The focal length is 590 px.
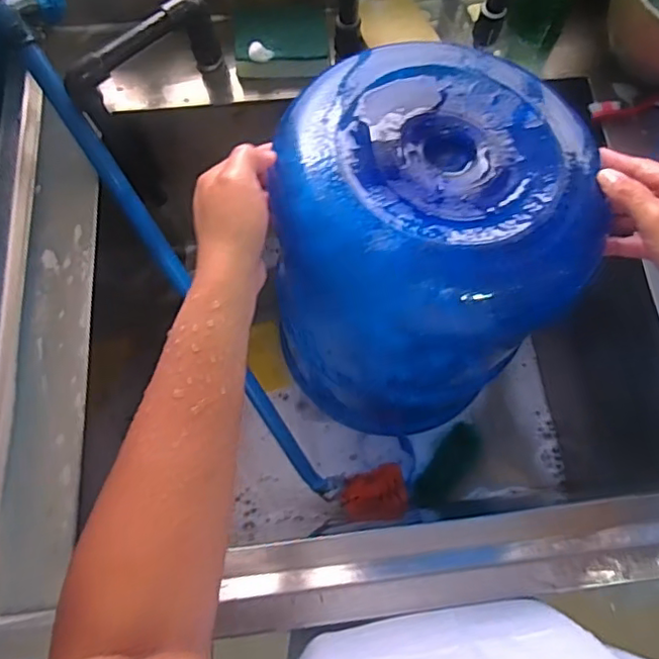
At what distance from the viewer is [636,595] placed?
3.182ft

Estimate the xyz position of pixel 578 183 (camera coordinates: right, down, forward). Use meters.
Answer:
(0.178, -0.105, 0.401)

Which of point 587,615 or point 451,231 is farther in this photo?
point 587,615

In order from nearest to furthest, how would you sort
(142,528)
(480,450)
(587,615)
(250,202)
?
(142,528) → (250,202) → (480,450) → (587,615)

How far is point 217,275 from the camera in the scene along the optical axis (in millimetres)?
370

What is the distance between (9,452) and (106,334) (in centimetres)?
12.2

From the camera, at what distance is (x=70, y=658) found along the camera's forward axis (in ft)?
1.036

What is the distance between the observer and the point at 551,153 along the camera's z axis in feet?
1.339

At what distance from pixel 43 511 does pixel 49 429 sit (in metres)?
0.066

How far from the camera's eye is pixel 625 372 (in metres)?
0.757

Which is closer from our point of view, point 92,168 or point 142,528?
point 142,528

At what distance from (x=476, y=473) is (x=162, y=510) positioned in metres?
0.594

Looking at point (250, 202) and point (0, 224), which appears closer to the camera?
point (250, 202)

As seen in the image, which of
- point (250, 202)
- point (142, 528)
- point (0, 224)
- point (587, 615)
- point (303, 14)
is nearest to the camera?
point (142, 528)

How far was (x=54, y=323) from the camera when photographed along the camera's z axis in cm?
55.3

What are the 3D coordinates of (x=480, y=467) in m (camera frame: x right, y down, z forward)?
(0.214, 0.186, 0.843)

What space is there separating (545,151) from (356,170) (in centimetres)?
14.1

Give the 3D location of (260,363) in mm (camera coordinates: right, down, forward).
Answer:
(-96, 42, 860)

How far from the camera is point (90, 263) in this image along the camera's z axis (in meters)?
0.569

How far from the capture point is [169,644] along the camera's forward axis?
12.87 inches

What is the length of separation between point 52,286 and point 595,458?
0.716 meters

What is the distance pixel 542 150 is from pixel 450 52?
0.114m

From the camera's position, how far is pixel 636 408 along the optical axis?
2.456ft
